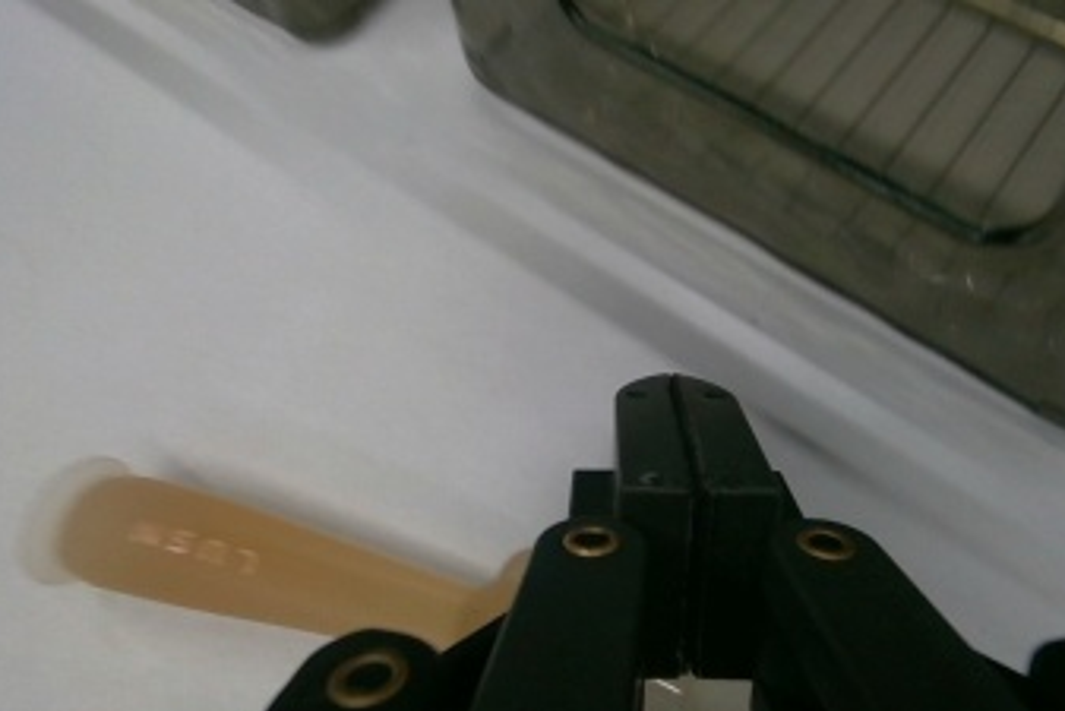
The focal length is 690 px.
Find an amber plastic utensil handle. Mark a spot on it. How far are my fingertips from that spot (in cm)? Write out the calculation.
Where the fingertips would meet: at (654, 419), depth ≈ 11.2 cm
Amber plastic utensil handle: at (229, 554), depth ≈ 10.6 cm
Ahead = object depth − fingertip depth = 10.6 − 11.2 = -0.6 cm
Right of the fingertips ≈ -6.6 cm
Down from the fingertips ≈ 2.1 cm
Total distance = √(ahead² + right² + down²) = √((-0.6)² + (-6.6)² + 2.1²) = 7.0 cm
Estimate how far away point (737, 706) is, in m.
0.087
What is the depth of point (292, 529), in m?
0.110
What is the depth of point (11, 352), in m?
0.136
